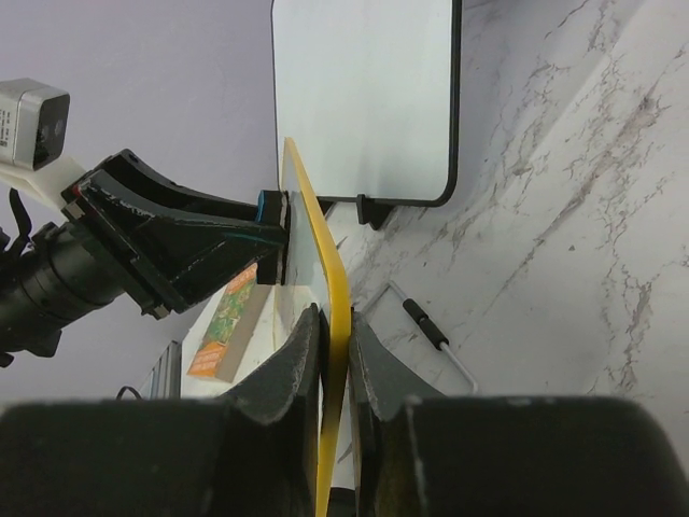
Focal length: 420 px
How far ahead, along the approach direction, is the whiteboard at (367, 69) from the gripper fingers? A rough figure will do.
32 centimeters forward.
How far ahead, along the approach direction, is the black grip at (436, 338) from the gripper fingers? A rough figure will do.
7 centimeters forward.
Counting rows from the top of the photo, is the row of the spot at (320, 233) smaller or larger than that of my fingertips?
The row number is smaller for the spot at (320, 233).
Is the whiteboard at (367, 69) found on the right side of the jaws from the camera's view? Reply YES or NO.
YES
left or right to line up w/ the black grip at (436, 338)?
I'm going with right.
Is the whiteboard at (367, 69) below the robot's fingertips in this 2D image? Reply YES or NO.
NO.
